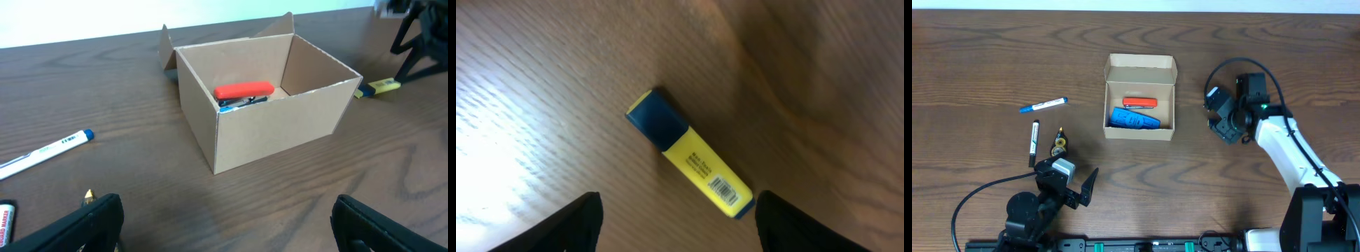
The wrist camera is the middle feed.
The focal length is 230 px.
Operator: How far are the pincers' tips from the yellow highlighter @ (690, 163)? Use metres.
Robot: 0.056 metres
